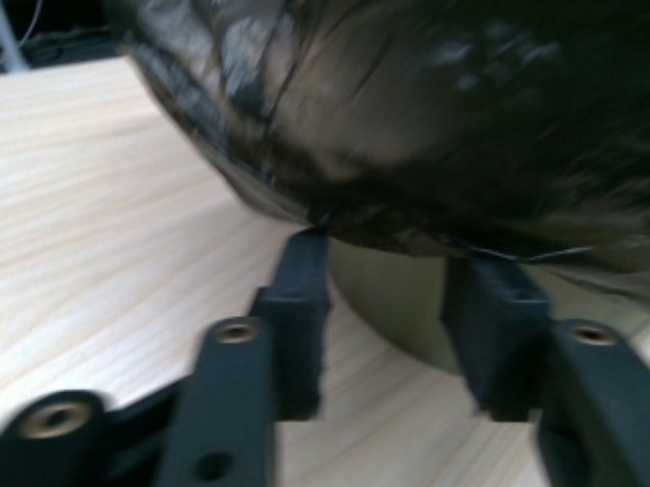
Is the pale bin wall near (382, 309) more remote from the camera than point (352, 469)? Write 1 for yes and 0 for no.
1

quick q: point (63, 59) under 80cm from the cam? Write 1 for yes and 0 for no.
0

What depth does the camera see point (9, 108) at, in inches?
~11.5in.

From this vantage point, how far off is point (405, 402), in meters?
~0.167m.

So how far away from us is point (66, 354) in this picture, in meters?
~0.171m.

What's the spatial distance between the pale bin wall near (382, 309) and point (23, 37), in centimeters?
~196.3cm.

